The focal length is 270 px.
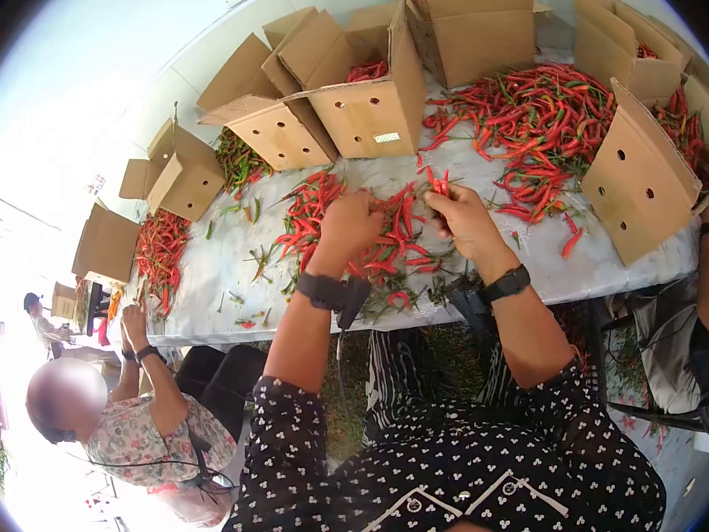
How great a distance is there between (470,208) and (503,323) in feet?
0.473

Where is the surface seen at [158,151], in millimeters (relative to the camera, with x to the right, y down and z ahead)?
(-609, -367, 634)

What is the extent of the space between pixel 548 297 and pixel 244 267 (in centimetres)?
53.5

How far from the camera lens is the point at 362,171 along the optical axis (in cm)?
49.2

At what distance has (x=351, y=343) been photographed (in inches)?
42.68

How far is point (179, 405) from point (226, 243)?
1.379 feet

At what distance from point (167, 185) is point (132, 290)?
530 millimetres

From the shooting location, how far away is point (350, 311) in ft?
1.154

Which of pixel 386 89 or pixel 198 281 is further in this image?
pixel 198 281

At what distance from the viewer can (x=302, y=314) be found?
0.303m

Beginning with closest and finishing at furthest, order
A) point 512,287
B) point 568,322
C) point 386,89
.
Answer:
point 512,287
point 386,89
point 568,322

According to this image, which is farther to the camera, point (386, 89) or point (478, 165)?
point (478, 165)

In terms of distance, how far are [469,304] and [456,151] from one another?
0.952 feet

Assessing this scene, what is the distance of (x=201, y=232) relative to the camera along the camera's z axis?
62.8cm

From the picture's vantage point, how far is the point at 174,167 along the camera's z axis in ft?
1.583

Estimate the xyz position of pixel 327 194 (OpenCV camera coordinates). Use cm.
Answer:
(-4.9, -12.9, 47.8)

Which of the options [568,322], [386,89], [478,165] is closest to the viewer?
[386,89]

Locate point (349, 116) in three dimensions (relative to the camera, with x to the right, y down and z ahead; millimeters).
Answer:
(-8, -245, 399)

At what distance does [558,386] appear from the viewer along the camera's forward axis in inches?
8.87

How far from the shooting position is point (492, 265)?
0.941 feet

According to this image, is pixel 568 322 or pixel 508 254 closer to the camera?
pixel 508 254

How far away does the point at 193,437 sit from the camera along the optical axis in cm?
57.5

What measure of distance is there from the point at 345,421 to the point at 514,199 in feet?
3.220
